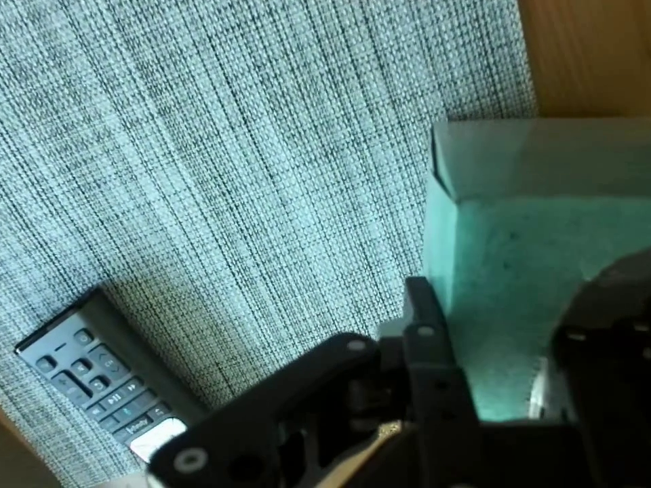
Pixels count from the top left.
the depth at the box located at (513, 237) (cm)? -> 12.1 cm
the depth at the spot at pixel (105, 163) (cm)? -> 24.6 cm
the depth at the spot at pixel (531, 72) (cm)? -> 23.0 cm
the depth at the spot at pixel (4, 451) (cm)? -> 31.0 cm
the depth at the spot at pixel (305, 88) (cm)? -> 23.3 cm
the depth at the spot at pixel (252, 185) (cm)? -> 25.0 cm
